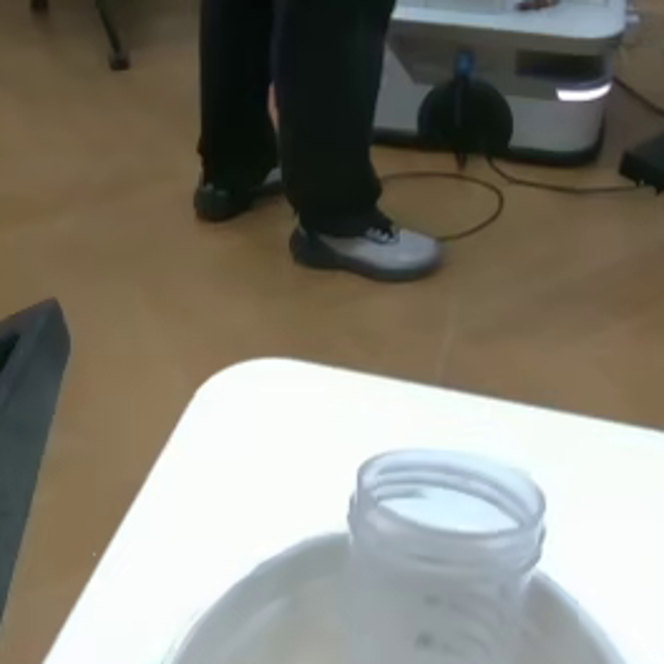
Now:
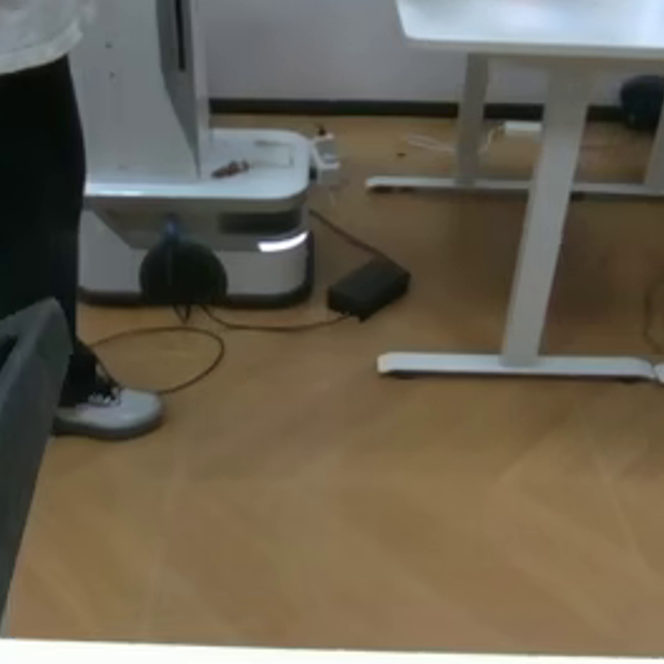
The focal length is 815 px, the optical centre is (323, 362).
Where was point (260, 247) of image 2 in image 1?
[557, 95]
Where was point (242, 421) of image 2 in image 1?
[521, 281]
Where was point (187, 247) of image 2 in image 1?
[477, 87]
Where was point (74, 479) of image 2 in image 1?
[341, 315]
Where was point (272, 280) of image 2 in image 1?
[563, 135]
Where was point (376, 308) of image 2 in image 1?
out of view
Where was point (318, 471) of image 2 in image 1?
[604, 345]
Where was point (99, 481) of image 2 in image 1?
[368, 320]
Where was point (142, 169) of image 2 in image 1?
out of view
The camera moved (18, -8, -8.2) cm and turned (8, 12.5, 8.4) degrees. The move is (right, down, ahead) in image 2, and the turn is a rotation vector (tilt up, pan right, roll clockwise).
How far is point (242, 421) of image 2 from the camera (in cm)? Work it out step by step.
Match in image 1: (521, 281)
Lens distortion: small
Corrected for the turn = (521, 281) rotated by (-8, -12.5, -8.4) degrees = (334, 381)
Parallax in x = 334 - 242 = 92 px
Pixels from centre = 334 - 323 = 11 px
Depth = (focal length × move right - pixels from centre × move ahead) / parallax = (815 × 18 - 11 × (-8.2)) / 92 = (14670 - (-90.2)) / 92 = 14760.2 / 92 = 160.4 cm
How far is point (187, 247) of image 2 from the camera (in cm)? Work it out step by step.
Match in image 1: (477, 87)
Lens distortion: small
Corrected for the turn = (477, 87) rotated by (-8, -12.5, -8.4) degrees = (264, 206)
Parallax in x = 264 - 187 = 77 px
Pixels from centre = 264 - 323 = -59 px
Depth = (focal length × move right - pixels from centre × move ahead) / parallax = (815 × 18 - (-59) × (-8.2)) / 77 = (14670 - 483.8) / 77 = 14186.2 / 77 = 184.2 cm
